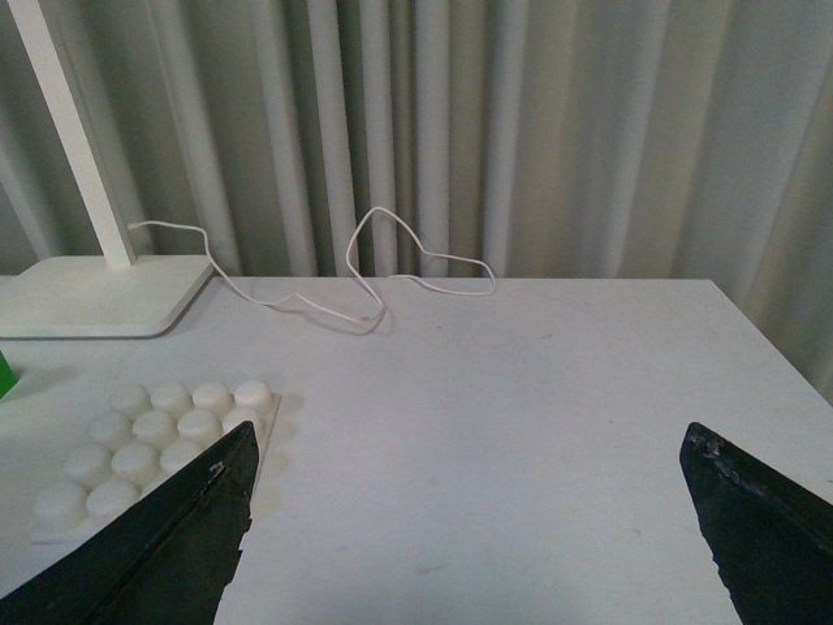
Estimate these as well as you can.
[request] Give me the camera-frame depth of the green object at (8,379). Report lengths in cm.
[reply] ~43.8 centimeters.
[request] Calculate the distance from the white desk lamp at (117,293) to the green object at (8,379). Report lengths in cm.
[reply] ~13.9 centimeters.
